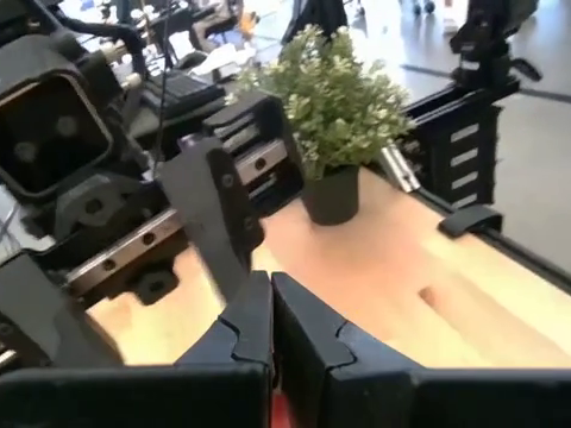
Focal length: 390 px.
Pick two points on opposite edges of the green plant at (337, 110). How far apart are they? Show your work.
Physical size ≈ 14.8 cm
Endpoints: (285, 45), (374, 157)
Apparent size = √((374 − 285)² + (157 − 45)²) = 143 px
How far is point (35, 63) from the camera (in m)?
0.146
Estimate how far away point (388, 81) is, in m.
0.372
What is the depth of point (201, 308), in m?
0.438
